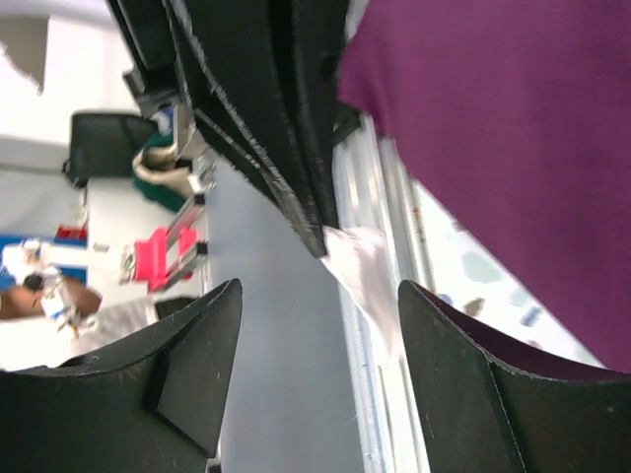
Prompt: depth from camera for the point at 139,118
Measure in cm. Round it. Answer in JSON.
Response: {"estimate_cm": 226}

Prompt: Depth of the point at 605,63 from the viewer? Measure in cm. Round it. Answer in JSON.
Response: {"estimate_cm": 22}

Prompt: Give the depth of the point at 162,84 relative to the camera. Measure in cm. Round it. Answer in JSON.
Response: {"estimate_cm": 15}

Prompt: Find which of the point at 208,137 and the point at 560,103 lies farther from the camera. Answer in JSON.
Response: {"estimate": "point at 560,103"}

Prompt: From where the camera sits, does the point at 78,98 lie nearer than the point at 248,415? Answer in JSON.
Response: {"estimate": false}

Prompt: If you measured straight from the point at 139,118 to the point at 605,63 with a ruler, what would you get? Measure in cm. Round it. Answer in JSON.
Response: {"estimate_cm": 247}

